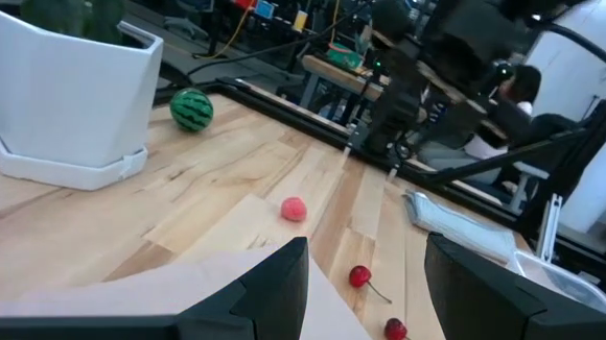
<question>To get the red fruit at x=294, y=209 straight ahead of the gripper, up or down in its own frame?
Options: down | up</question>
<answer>down</answer>
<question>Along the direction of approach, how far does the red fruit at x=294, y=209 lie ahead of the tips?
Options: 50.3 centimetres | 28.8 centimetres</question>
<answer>28.8 centimetres</answer>
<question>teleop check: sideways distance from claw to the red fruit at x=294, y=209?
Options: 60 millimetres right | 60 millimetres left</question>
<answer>60 millimetres left</answer>
